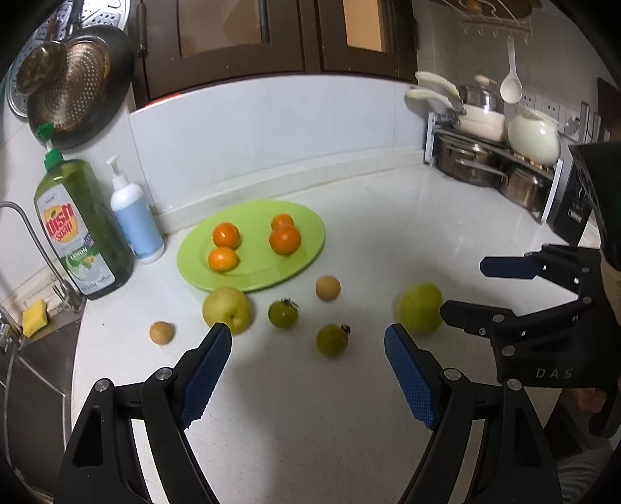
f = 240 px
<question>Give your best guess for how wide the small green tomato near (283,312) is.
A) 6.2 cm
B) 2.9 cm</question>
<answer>B) 2.9 cm</answer>
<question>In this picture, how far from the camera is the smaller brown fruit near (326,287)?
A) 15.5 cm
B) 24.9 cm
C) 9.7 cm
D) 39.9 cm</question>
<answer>B) 24.9 cm</answer>
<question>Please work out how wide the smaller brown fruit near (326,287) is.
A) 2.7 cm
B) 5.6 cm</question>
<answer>A) 2.7 cm</answer>
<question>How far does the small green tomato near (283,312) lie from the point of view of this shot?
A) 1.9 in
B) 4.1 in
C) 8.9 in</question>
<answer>C) 8.9 in</answer>
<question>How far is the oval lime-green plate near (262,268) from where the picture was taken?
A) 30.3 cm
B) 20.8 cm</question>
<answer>A) 30.3 cm</answer>
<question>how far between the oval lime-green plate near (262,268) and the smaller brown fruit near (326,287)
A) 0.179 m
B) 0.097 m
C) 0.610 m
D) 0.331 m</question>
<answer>B) 0.097 m</answer>
